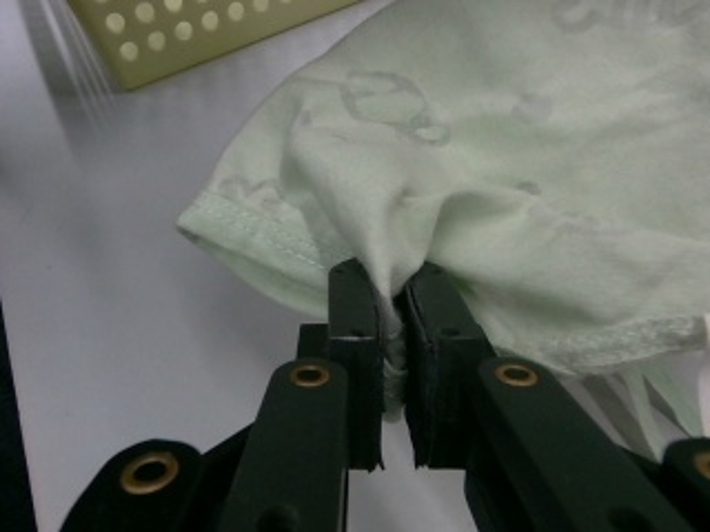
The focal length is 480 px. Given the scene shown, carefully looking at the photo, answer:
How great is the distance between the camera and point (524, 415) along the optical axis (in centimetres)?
6.1

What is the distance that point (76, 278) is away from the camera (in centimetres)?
19.3

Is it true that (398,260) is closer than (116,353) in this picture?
Yes

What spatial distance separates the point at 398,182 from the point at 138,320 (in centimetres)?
12.6

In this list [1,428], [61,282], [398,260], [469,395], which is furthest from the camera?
[1,428]

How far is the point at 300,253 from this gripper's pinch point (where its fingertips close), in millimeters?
21

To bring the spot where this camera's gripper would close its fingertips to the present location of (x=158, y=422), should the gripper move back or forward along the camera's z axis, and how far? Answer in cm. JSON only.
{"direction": "forward", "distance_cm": 4.5}

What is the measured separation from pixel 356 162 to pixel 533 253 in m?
0.04

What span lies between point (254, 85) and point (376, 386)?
0.22 m

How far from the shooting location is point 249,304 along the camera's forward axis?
0.18 metres

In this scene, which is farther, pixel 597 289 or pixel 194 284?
pixel 194 284

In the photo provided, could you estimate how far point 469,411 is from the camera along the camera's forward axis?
75 millimetres

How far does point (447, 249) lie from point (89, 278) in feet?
0.51

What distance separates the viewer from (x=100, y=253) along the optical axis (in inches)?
7.84

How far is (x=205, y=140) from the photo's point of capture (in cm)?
23.4

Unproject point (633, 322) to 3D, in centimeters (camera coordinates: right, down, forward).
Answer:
(5.3, 1.1, 9.3)

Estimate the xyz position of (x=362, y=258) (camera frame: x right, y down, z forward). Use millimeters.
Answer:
(1, -2, 96)

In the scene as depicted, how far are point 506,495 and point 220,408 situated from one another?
117 millimetres

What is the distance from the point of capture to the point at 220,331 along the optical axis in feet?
0.57

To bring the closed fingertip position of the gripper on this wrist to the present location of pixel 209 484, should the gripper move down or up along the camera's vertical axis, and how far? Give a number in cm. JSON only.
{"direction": "down", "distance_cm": 1.9}

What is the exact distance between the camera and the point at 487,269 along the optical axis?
0.10 metres

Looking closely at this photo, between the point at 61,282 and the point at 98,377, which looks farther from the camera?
the point at 61,282

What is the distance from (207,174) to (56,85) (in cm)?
13.0

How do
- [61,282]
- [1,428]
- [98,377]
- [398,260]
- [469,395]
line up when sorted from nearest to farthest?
[469,395], [398,260], [98,377], [61,282], [1,428]

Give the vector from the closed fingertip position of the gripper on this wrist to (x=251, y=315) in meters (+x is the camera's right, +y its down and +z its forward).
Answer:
(-0.044, 0.012, 0.065)

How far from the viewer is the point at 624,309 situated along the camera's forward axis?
0.09 m

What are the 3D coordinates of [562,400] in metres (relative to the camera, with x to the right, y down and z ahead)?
(0.027, 0.018, 0.063)
